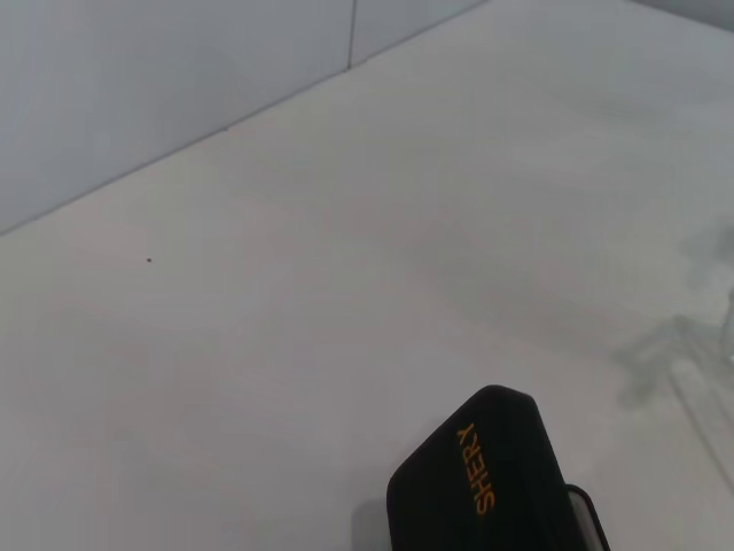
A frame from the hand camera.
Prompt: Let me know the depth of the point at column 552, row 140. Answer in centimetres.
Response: The depth is 51.9 cm.

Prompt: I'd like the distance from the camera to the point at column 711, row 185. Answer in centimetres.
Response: Close to 49.2 cm.

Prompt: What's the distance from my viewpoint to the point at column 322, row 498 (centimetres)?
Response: Roughly 27.4 cm.

